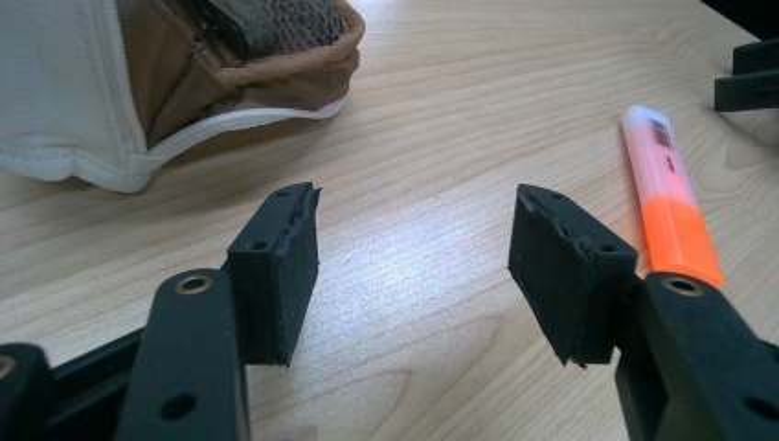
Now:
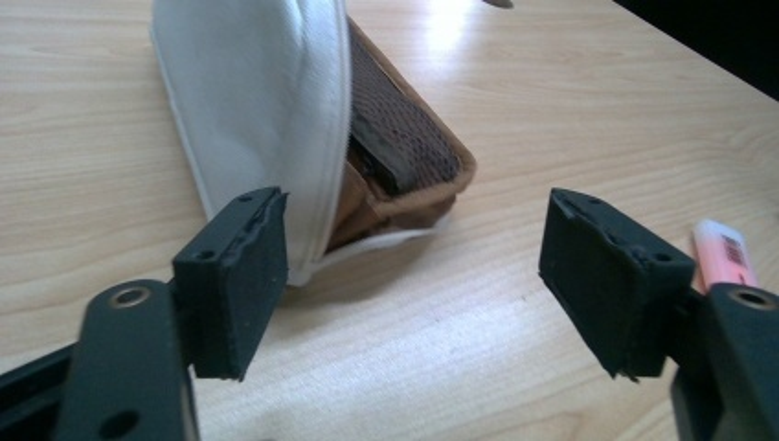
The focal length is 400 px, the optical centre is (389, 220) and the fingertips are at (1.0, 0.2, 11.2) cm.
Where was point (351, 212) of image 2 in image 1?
[178, 75]
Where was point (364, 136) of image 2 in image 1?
out of view
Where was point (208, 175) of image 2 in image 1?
out of view
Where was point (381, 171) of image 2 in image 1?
[224, 24]
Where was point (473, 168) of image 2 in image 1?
[360, 28]
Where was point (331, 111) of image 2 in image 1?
out of view
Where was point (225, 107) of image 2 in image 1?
out of view
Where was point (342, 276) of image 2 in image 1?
[199, 181]
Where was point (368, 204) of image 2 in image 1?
[200, 64]
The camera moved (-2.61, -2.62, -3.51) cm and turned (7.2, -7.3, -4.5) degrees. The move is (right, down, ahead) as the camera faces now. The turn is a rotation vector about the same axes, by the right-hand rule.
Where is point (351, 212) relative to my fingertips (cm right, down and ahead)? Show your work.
Match in image 1: (178, 75)
Lens distortion: small
Corrected for the turn = (178, 75) rotated by (-7.2, 7.3, 4.5) degrees = (255, 123)
Parallax in x = 255 − 351 = -96 px
Pixels from centre = 255 − 389 = -134 px
Depth = (focal length × move right − pixels from centre × move ahead) / parallax = (400 × (-2.61) − (-134) × (-3.51)) / (-96) = (-1044 − 470.34) / (-96) = -1514.34 / (-96) = 15.8 cm
Right of the camera = (x − centre x) × depth / focal length = (351 − 389) × 15.8 / 400 = -1.5 cm
Down from the camera = (y − centre y) × depth / focal length = (212 − 220) × 15.8 / 400 = -0.3 cm
Offset = (right, down, depth) − fingertips = (-1.5, -0.3, 15.8) − (1.0, 0.2, 11.2) = (-2.5, -0.5, 4.6) cm
Between the fingers? no
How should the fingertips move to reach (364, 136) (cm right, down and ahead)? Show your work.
Match in image 1: out of view, so can't triangulate
Depth ≈ 17.2 cm
Right of the camera = (x − centre x) × depth / focal length = (364 − 389) × 17.2 / 400 = -1.1 cm
Down from the camera = (y − centre y) × depth / focal length = (136 − 220) × 17.2 / 400 = -3.6 cm
Offset = (right, down, depth) − fingertips = (-1.1, -3.6, 17.2) − (1.0, 0.2, 11.2) = (-2.1, -3.8, 6.0) cm
Between the fingers? no
